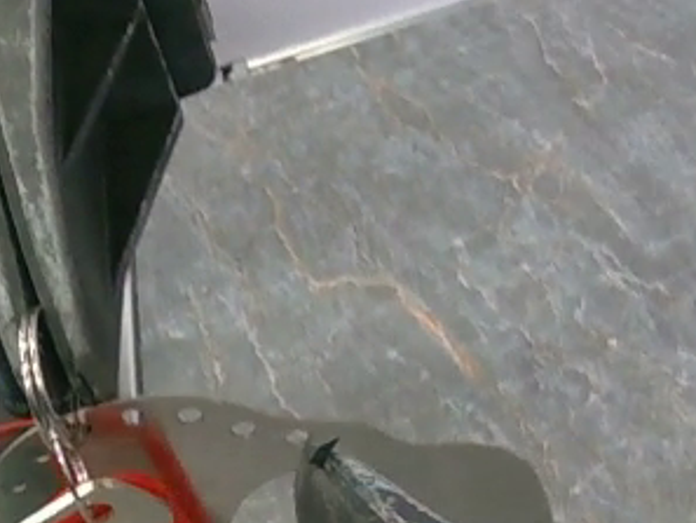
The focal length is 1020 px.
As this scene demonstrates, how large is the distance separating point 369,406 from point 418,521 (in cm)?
39.6

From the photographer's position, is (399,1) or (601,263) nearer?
(601,263)

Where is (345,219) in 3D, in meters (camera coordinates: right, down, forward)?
(-0.004, -0.023, 0.596)

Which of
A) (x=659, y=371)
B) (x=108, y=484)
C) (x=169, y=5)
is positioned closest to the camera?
(x=108, y=484)

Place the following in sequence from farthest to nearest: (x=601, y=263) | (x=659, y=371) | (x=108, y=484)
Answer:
1. (x=601, y=263)
2. (x=659, y=371)
3. (x=108, y=484)

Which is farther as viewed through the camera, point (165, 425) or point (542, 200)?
point (542, 200)

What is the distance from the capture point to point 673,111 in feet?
1.991

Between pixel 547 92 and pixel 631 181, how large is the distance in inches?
3.45

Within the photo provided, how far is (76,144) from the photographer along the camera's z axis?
168mm

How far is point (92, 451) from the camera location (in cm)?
15.6

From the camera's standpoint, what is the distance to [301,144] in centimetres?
64.9

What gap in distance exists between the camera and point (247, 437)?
159 millimetres

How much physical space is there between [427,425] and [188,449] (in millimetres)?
344

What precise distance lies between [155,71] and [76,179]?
0.043m

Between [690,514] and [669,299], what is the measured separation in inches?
4.50

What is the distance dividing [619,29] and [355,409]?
30.0cm

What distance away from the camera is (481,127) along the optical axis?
627 millimetres

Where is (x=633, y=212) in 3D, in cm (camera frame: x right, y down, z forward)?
(13.9, -2.3, 56.1)

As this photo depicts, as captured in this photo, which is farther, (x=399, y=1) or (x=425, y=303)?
(x=399, y=1)

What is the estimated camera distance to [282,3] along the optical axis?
0.775 meters

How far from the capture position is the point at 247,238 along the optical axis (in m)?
0.602

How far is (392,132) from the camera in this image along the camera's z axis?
63.8cm

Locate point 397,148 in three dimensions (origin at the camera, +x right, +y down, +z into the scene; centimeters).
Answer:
(2.5, -6.5, 62.9)
